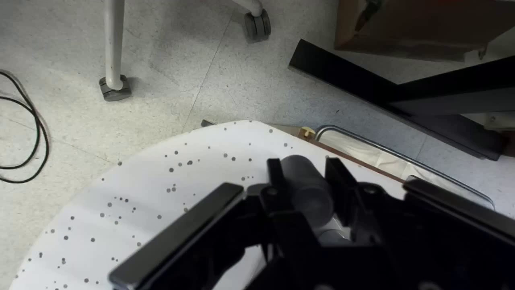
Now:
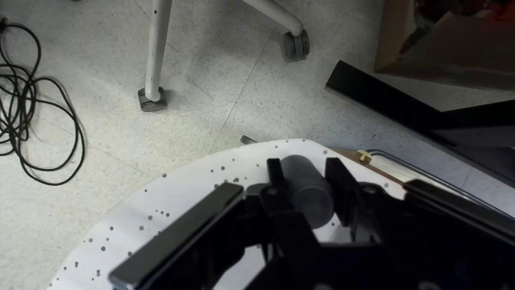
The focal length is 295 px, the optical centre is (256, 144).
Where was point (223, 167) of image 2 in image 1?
[176, 152]
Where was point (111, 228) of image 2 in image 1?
[72, 217]
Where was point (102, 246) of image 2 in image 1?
[65, 235]
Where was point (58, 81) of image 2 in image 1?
[12, 74]
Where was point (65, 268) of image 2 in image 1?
[29, 259]
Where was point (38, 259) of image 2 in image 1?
[11, 259]
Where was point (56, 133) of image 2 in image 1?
[16, 129]
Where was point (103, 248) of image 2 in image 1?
[65, 237]
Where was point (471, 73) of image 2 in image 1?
[422, 46]
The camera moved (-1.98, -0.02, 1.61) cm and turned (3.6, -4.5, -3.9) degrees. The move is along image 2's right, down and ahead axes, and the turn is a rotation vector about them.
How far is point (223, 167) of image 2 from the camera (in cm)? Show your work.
Same point in image 1: (176, 152)
Lens distortion: small
With the camera's turn undone = (176, 152) rotated by (-3.6, 4.5, 3.9) degrees = (199, 166)
Shift in x = 199 − 223 = -24 px
Pixels from centre = 199 − 256 = -57 px
Depth = (focal length × move right − pixels from centre × move ahead) / shift = (295 × (-1.98) − (-57) × 1.61) / (-24) = (-584.1 − (-91.77)) / (-24) = -492.33 / (-24) = 20.5 cm
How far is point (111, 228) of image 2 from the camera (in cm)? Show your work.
Same point in image 1: (72, 217)
Lens distortion: small
With the camera's turn undone = (72, 217) rotated by (-3.6, 4.5, 3.9) degrees = (95, 222)
Shift in x = 95 − 111 = -16 px
Pixels from centre = 95 − 256 = -161 px
Depth = (focal length × move right − pixels from centre × move ahead) / shift = (295 × (-1.98) − (-161) × 1.61) / (-16) = (-584.1 − (-259.21)) / (-16) = -324.89 / (-16) = 20.3 cm
